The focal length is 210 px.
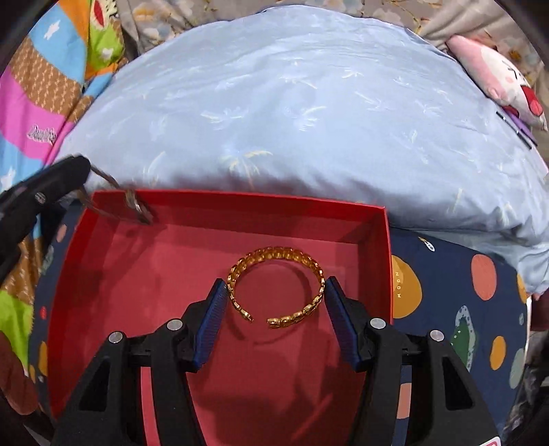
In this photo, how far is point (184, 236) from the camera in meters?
0.166

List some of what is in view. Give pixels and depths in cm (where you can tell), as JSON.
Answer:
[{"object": "navy planet-print cloth", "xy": [463, 292]}, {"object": "red box", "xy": [213, 202], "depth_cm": 13.6}, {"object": "pale blue pillow", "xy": [292, 103], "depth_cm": 18.6}, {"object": "gold open-cuff bracelet", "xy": [275, 285]}]

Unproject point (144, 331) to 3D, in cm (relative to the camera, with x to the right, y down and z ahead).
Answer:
(-10.4, 8.0, 13.3)

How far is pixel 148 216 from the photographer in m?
0.160

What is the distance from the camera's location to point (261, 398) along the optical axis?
0.108m

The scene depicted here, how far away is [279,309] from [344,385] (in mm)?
71

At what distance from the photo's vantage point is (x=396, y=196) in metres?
0.138

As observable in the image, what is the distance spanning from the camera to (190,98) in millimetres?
213

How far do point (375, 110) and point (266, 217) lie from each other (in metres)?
0.167

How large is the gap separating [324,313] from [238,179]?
0.110m

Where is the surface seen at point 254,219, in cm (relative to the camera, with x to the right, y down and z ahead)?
(-1.5, -0.8, 14.5)

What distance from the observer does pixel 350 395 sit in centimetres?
10.3

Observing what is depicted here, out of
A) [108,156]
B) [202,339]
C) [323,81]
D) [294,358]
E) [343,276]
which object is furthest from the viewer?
[323,81]

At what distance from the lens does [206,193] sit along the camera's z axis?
128mm

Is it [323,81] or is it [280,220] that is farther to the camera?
[323,81]

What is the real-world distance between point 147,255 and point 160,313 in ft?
0.177

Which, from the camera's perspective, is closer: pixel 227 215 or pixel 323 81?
pixel 227 215

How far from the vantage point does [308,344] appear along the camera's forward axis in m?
0.124
